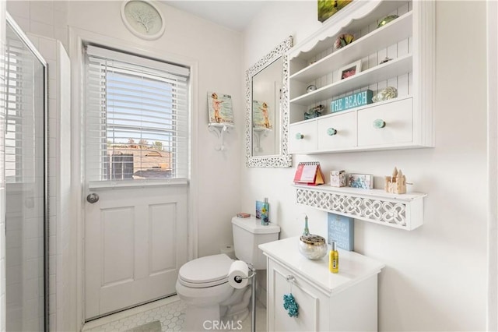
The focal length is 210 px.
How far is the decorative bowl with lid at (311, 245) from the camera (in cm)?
97.6
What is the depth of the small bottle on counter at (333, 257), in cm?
87.6
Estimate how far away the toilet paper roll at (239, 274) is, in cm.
96.4
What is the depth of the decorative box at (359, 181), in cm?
99.8
